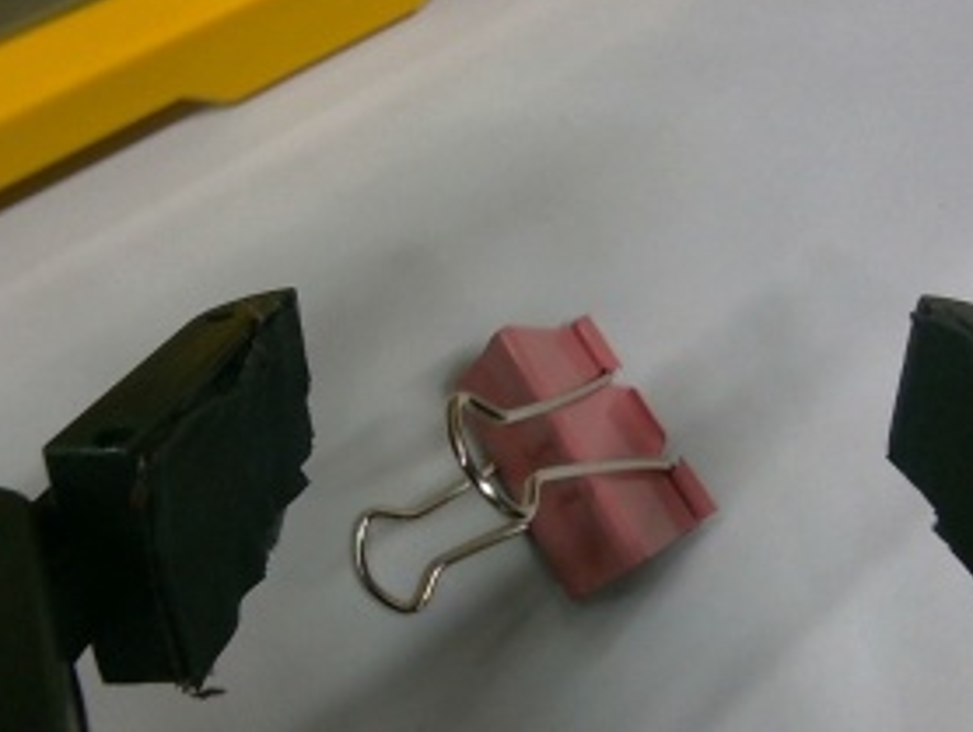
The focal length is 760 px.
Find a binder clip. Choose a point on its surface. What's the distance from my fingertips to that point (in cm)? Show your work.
Where the fingertips would meet: pixel (596, 363), depth ≈ 11.4 cm
Binder clip: pixel (575, 474), depth ≈ 11.5 cm
Forward = object depth - fingertip depth = 11.5 - 11.4 = 0.1 cm
Right of the fingertips ≈ -0.3 cm
Down from the fingertips ≈ 1.7 cm
Straight-line distance = √(forward² + right² + down²) = √(0.1² + (-0.3)² + 1.7²) = 1.7 cm
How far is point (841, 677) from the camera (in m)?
0.125
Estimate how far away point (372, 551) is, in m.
0.127
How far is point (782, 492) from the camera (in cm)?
13.7
